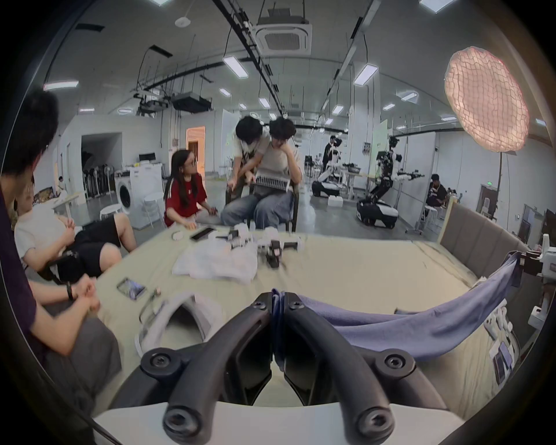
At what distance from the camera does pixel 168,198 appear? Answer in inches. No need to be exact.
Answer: Looks like 43in.
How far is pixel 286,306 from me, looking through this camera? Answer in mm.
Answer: Roughly 85mm from the viewpoint.
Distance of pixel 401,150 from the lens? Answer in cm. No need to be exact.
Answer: The camera is 268cm from pixel 401,150.
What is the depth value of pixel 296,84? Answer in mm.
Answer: Roughly 5112mm.
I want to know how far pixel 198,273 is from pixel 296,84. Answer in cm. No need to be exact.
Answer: They're about 748cm apart.
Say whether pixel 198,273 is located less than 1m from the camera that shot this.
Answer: yes
